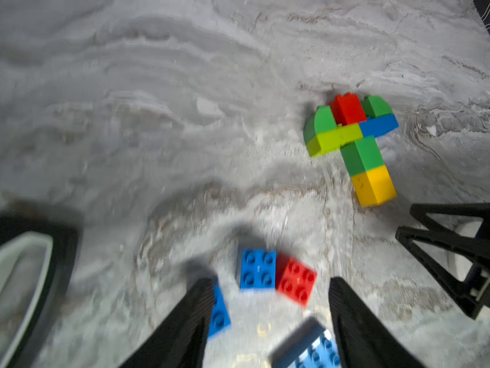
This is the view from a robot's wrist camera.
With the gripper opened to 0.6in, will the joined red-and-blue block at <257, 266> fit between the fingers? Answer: No.
